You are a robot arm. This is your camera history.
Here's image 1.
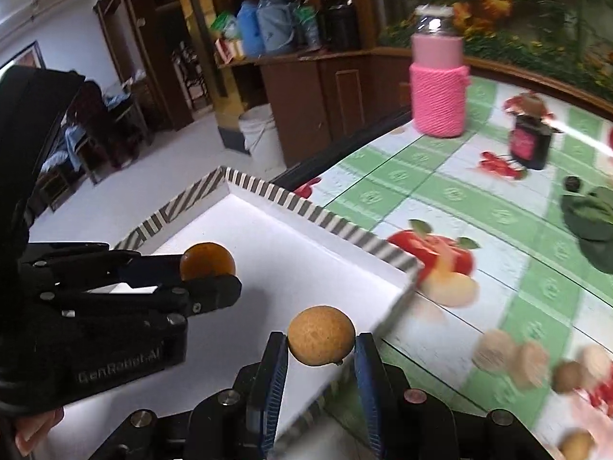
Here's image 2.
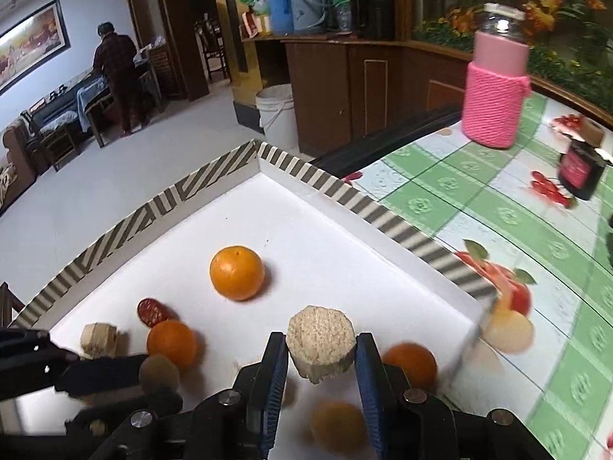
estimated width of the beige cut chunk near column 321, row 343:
27 millimetres
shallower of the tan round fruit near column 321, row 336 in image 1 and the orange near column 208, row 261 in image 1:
the tan round fruit
